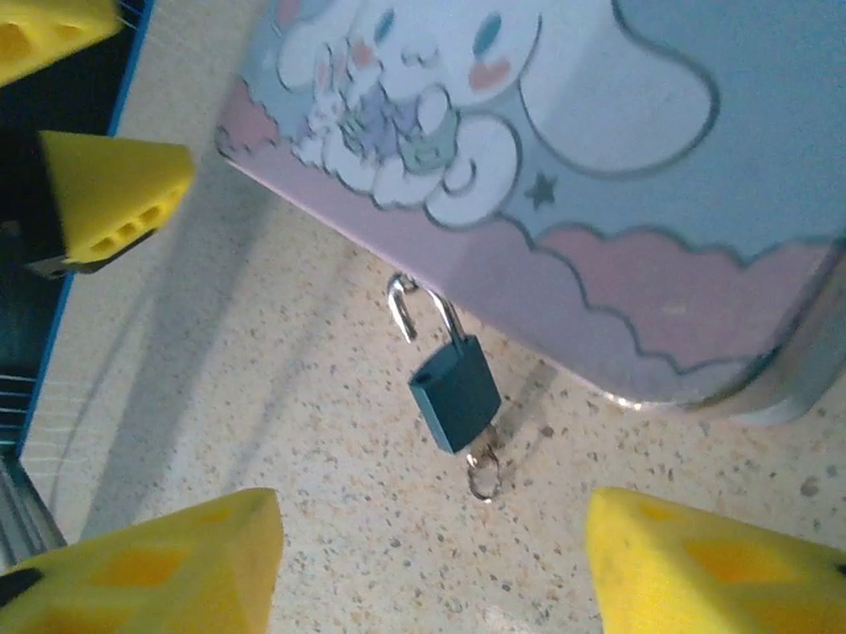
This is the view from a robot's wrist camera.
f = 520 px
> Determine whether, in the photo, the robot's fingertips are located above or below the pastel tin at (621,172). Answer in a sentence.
In the photo, the robot's fingertips are below the pastel tin at (621,172).
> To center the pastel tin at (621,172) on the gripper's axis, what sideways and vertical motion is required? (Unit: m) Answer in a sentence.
The alignment correction needed for the pastel tin at (621,172) in the tool frame is 0.026 meters to the right and 0.059 meters up.
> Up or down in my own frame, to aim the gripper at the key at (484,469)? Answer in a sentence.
In gripper coordinates, pointing straight at the key at (484,469) requires the gripper to move down.
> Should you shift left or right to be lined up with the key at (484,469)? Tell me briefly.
Looks like right.
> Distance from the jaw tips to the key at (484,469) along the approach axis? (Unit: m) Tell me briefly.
Roughly 0.058 meters.
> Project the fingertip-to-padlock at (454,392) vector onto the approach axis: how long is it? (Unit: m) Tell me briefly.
0.049 meters more.
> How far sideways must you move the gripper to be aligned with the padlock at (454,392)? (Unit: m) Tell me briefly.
From here, 0.006 meters to the right.
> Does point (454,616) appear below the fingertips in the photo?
Yes.
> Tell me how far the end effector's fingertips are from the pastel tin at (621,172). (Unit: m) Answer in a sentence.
The fingertips are 0.065 meters from the pastel tin at (621,172).
